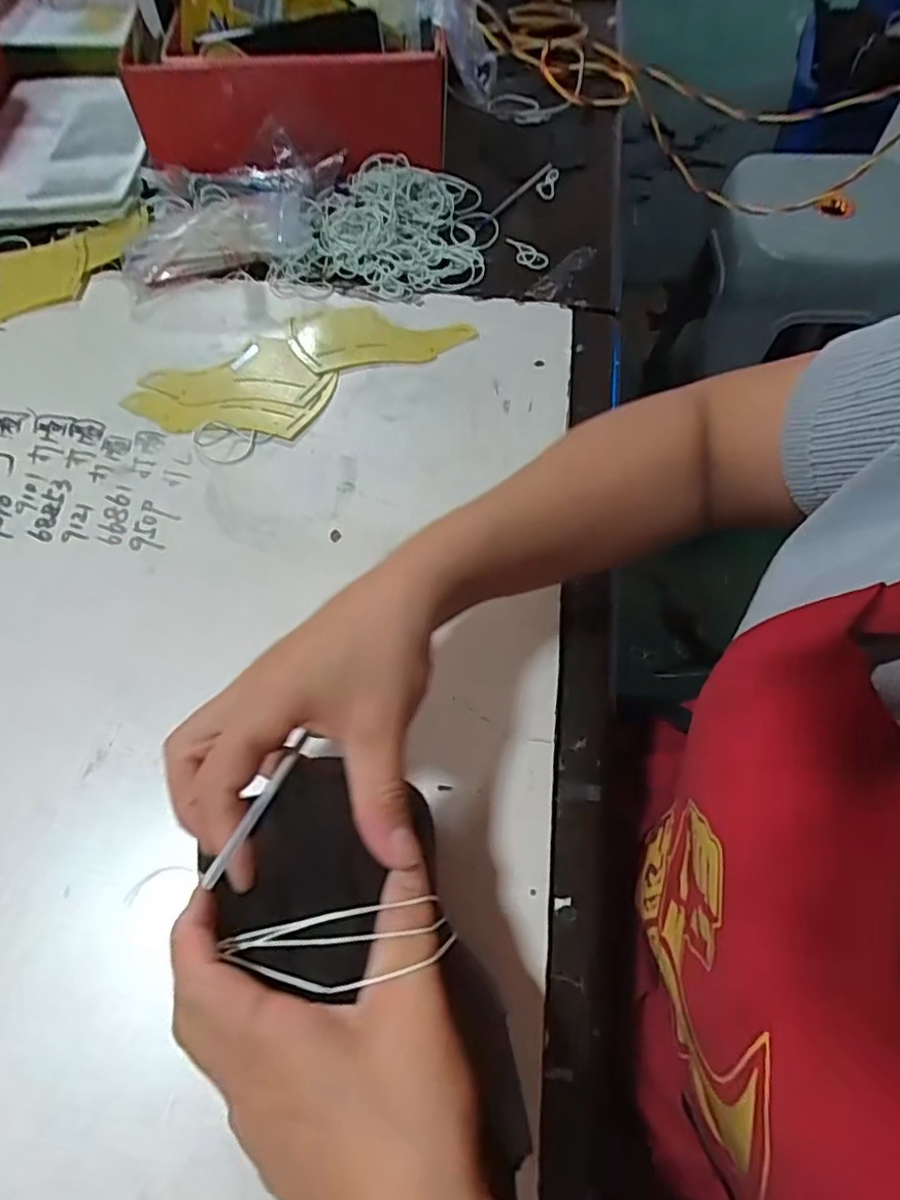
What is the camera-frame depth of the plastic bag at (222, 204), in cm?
54.6
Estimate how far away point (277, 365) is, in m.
0.482
